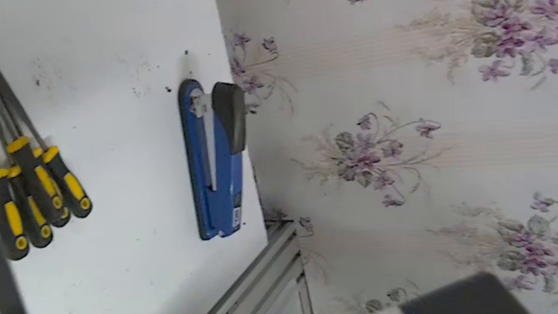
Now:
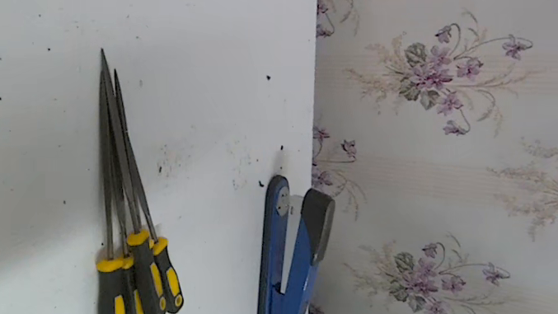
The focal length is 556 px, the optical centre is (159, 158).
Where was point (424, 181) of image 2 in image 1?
[344, 57]
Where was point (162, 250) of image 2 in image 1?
[54, 157]
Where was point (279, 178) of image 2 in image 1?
[189, 82]
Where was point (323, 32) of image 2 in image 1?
out of view
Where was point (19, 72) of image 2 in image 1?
out of view
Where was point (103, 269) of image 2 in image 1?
out of view
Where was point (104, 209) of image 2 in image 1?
out of view
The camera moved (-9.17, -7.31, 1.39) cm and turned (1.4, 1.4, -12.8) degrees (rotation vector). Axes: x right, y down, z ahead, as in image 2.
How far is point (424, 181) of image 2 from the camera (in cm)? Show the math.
In image 1: (344, 57)
Lens distortion: small, but non-square pixels can throw off triangulation
Estimated depth ≈ 65.2 cm
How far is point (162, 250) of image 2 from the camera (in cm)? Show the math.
In image 1: (54, 157)
Lens distortion: small, but non-square pixels can throw off triangulation
Estimated depth ≈ 41.2 cm
